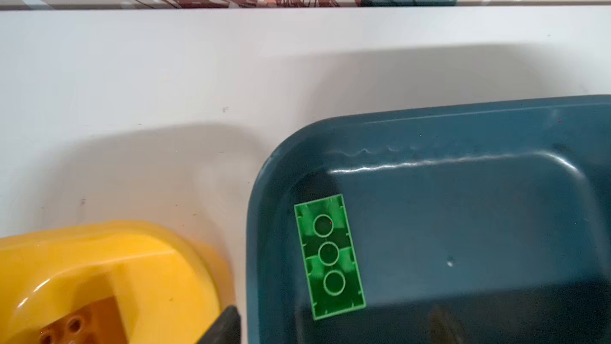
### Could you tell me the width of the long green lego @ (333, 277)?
3.1 centimeters

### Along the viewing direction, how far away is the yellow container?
16.5 centimeters

